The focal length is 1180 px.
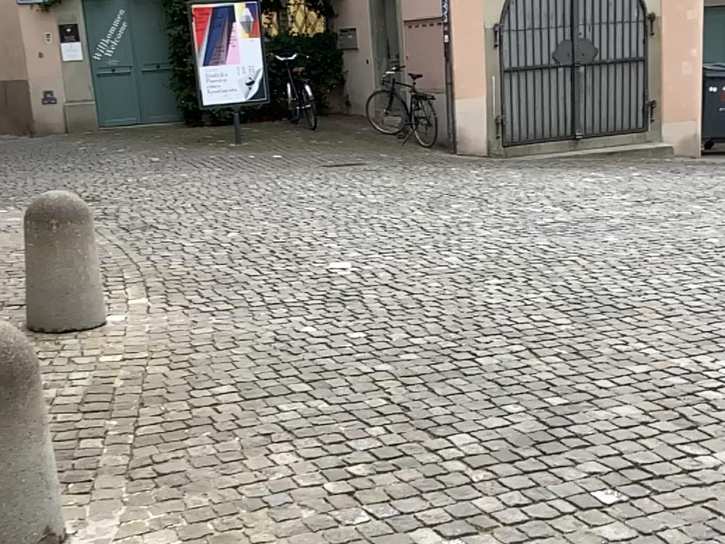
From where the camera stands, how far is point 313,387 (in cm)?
485

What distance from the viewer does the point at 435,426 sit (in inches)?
173

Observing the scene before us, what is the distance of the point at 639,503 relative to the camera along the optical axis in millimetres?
3657

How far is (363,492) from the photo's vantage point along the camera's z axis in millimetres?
3768

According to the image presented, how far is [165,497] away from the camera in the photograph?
149 inches
